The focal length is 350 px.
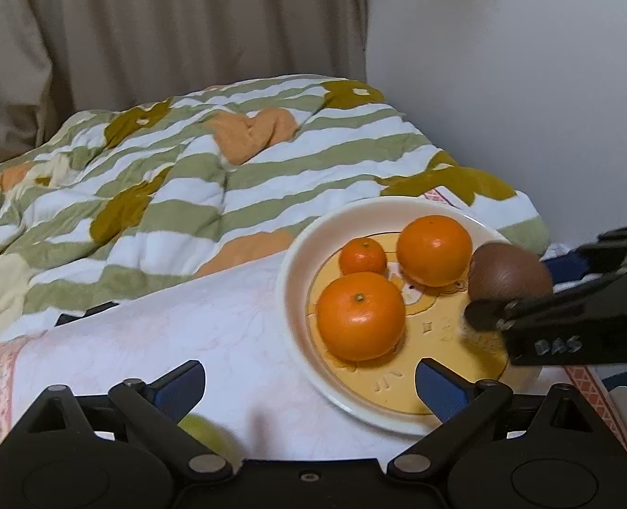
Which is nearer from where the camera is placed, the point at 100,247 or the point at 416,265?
the point at 416,265

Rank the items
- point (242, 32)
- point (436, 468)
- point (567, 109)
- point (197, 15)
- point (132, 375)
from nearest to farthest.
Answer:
point (436, 468), point (132, 375), point (567, 109), point (197, 15), point (242, 32)

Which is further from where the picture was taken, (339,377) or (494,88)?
(494,88)

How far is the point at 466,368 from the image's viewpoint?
8.61 inches

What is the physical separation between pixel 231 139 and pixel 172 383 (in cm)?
70.0

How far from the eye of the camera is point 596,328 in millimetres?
97

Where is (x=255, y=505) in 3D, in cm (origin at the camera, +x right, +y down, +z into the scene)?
(-1.0, 4.2, 4.7)

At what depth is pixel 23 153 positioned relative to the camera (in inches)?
35.23

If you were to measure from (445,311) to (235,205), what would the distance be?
0.491 meters

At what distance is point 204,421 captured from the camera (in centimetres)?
17.0

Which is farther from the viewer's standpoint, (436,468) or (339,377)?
(339,377)

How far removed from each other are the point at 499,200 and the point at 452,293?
0.980ft

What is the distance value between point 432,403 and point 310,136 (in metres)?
0.742

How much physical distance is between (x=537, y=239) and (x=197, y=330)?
49.6 centimetres

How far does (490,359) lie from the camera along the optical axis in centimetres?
22.1

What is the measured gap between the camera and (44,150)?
835 millimetres

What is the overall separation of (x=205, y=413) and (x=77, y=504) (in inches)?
7.26

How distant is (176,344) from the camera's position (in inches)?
9.52

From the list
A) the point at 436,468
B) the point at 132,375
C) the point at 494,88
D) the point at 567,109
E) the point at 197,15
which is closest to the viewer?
the point at 436,468

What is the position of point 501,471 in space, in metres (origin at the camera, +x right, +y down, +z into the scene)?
(0.037, 0.041, 0.051)

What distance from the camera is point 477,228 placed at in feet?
0.911

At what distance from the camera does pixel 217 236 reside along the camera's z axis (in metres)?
0.585

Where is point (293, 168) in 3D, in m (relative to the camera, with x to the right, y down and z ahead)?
(-0.041, -0.181, 0.718)
